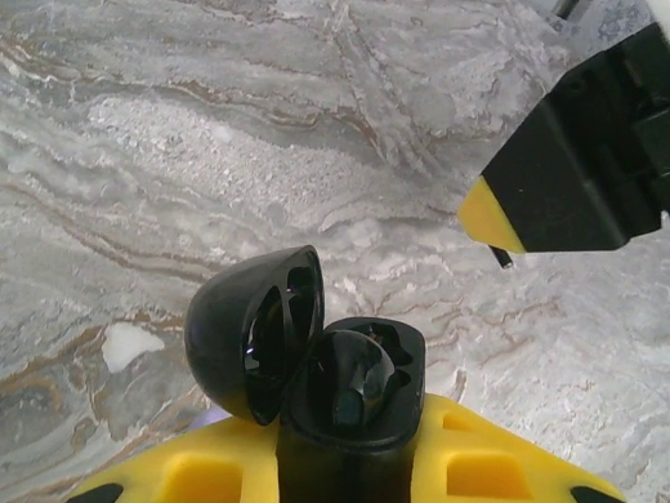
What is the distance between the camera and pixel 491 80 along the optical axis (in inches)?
17.22

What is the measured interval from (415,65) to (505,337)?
0.230 metres

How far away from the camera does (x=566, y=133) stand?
6.87 inches

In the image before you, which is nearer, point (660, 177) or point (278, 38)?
point (660, 177)

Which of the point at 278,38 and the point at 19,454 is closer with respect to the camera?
the point at 19,454

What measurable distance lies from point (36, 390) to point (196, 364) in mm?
131

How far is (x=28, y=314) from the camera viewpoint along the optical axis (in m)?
0.181

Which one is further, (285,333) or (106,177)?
(106,177)

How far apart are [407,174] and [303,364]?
24.6cm

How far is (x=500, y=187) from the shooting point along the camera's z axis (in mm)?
193

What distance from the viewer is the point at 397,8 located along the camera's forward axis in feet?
1.436

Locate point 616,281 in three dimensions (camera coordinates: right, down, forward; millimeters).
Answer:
(195, 21, 348)

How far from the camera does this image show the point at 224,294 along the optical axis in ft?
0.242

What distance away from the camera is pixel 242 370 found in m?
0.066

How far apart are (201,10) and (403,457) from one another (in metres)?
0.325

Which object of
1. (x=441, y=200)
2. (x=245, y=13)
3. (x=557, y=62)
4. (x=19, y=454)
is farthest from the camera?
(x=557, y=62)

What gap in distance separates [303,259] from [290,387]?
26 millimetres

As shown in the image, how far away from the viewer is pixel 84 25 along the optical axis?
27.0 cm

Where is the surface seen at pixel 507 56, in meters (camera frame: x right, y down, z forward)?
(0.165, -0.188, 0.481)

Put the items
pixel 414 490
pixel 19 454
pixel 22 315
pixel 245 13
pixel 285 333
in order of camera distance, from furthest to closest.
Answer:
pixel 245 13, pixel 22 315, pixel 19 454, pixel 285 333, pixel 414 490

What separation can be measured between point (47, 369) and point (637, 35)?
215mm

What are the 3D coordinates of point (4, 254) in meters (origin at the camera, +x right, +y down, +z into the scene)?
(-0.124, 0.001, 0.188)

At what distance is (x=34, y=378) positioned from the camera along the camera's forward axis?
0.170 m
